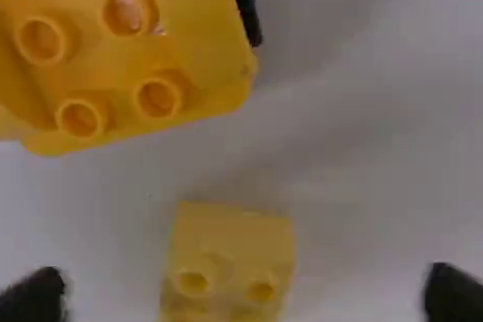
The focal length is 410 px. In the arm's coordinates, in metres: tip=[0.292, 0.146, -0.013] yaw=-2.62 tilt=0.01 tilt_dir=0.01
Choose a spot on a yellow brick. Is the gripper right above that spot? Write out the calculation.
Yellow brick: pixel (227, 273)
Where the gripper would land: (246, 277)
Offset right in the image ≈ -0.005 m
Offset up in the image ≈ 0.001 m
Image right, in the arm's axes = (cos(yaw), sin(yaw)) = (cos(-2.62), sin(-2.62)) = (-0.867, -0.498)
Image up, in the arm's axes = (-sin(yaw), cos(yaw)) = (0.498, -0.867)
Move = offset right × image right + offset up × image up = -0.005 × (-0.867, -0.498) + 0.001 × (0.498, -0.867) = (0.005, 0.002) m
Target = tip + move = (0.292, 0.146) + (0.005, 0.002) = (0.297, 0.148) m
Distance to move = √(0.005² + 0.002²) = 0.005 m
Lined up (within 0.02 m)? 0.005 < 0.02, so yes
